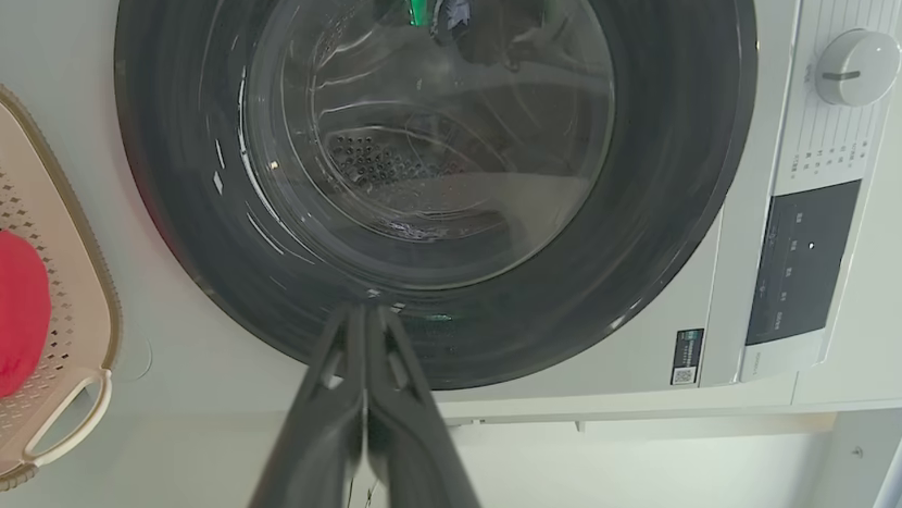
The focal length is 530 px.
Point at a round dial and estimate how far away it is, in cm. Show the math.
Position in the image: (857, 67)
Edges: (846, 106), (866, 29)
Size in the image = √((866 − 846)² + (106 − 29)²) = 80 px
Physical size ≈ 5.9 cm
Distance = focal length × physical size ÷ size in the image = 530 × 5.9 ÷ 80 = 39.1 cm
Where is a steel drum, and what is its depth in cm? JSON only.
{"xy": [381, 161], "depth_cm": 47.6}
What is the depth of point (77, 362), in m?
0.46
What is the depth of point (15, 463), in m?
0.38
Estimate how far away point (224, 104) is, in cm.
42.4
